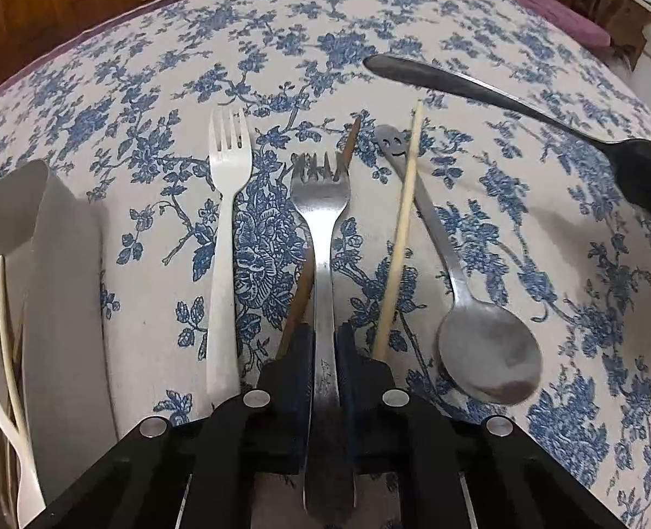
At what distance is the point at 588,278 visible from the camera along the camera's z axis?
0.139 metres

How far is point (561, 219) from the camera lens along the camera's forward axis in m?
0.157

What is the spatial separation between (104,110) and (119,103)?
0.047ft

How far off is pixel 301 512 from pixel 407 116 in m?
0.217

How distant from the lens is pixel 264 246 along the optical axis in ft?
0.503

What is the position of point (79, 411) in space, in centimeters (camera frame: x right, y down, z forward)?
(-9.4, 5.8, 9.4)

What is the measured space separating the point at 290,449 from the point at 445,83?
0.123m

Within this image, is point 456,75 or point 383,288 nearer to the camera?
point 456,75

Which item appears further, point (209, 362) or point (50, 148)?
point (50, 148)

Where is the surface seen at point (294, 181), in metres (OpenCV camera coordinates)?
(-0.016, -0.042, 0.165)

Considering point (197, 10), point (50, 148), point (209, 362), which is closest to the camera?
point (209, 362)

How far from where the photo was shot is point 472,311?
0.436ft

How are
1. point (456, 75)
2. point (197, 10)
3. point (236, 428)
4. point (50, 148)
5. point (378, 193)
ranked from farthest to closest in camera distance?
point (197, 10) > point (50, 148) > point (378, 193) > point (456, 75) > point (236, 428)

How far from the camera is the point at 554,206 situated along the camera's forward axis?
6.31 inches

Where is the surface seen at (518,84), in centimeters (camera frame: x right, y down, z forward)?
(16.2, -14.9, 21.7)

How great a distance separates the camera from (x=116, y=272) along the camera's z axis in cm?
14.9

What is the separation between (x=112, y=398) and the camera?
0.121 meters

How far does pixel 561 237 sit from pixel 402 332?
109 millimetres

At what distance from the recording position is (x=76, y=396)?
0.096 meters

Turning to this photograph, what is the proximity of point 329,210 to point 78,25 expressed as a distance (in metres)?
1.183

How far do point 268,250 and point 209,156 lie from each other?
7.5 cm

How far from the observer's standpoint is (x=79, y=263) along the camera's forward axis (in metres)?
0.129

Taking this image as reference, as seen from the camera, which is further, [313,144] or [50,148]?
[50,148]
